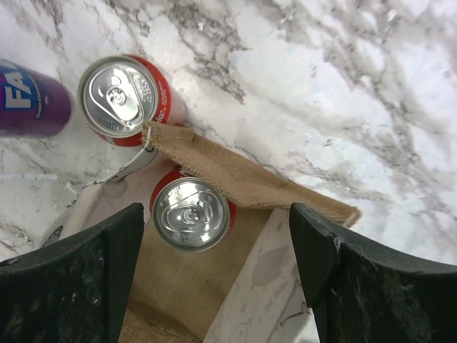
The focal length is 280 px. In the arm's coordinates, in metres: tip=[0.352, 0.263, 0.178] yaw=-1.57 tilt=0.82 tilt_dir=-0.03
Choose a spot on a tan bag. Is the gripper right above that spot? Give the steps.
Tan bag: pixel (180, 289)
Going straight down, the gripper lands at: (216, 195)
Error right in the picture ≈ -0.042 m
Error up in the picture ≈ -0.124 m
Picture right, in the arm's axes = (cos(yaw), sin(yaw)) = (cos(-1.57), sin(-1.57)) = (0.001, -1.000)
Picture up, in the arm's axes = (-sin(yaw), cos(yaw)) = (1.000, 0.001)
Move = error right × picture right + error up × picture up = -0.042 × (0.001, -1.000) + (-0.124) × (1.000, 0.001) = (-0.124, 0.042) m
Goal = tip + move = (0.352, 0.263) + (-0.124, 0.042) = (0.228, 0.305) m
Length of the move = √((-0.124)² + 0.042²) = 0.131 m
Lined up (within 0.02 m)? 0.131 ≥ 0.02, so no
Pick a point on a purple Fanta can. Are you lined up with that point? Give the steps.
Purple Fanta can: pixel (36, 103)
Going straight down, the gripper lands at: (216, 195)
Error right in the picture ≈ -0.151 m
Error up in the picture ≈ 0.071 m
Picture right, in the arm's axes = (cos(yaw), sin(yaw)) = (cos(-1.57), sin(-1.57)) = (0.001, -1.000)
Picture up, in the arm's axes = (-sin(yaw), cos(yaw)) = (1.000, 0.001)
Move = error right × picture right + error up × picture up = -0.151 × (0.001, -1.000) + 0.071 × (1.000, 0.001) = (0.071, 0.151) m
Goal = tip + move = (0.352, 0.263) + (0.071, 0.151) = (0.423, 0.414) m
Length of the move = √(0.071² + 0.151²) = 0.167 m
Lined up (within 0.02 m)? 0.167 ≥ 0.02, so no
